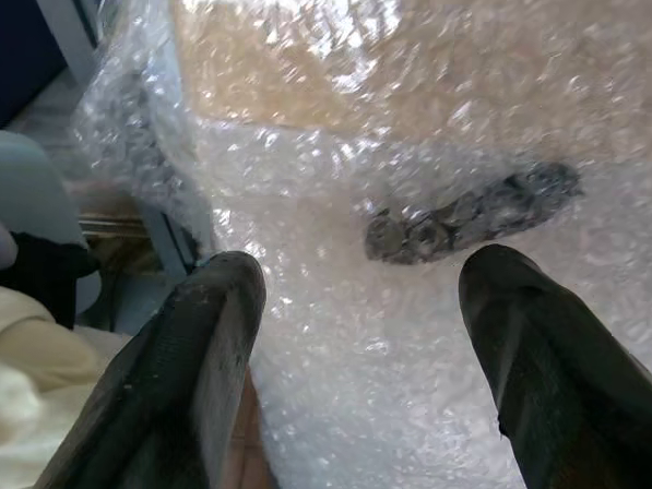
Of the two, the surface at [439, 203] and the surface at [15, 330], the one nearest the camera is the surface at [439, 203].
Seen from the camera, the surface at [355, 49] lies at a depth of 3.4 inches.
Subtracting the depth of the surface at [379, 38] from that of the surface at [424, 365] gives 2.3 inches.
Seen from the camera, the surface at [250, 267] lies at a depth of 4.7 inches.
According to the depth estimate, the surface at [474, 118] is 3.5 inches from the camera.
